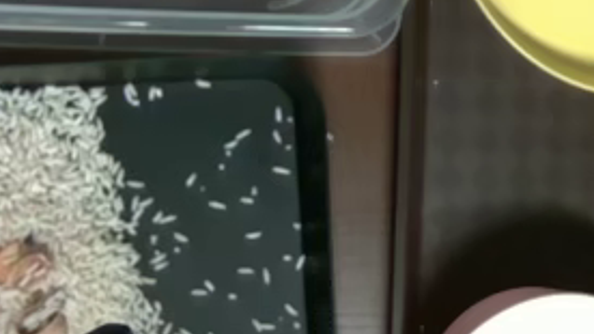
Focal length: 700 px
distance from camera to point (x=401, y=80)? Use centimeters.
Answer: 30.6 cm
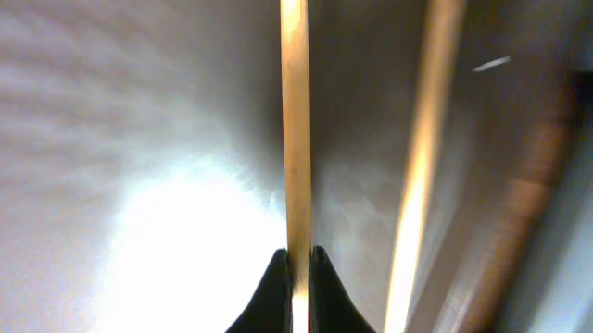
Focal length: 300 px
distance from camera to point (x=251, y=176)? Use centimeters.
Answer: 14.4 cm
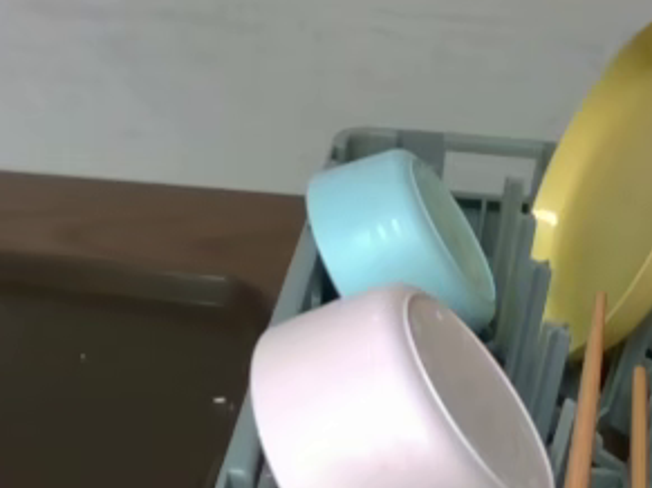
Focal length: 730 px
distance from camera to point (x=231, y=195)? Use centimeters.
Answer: 62.2 cm
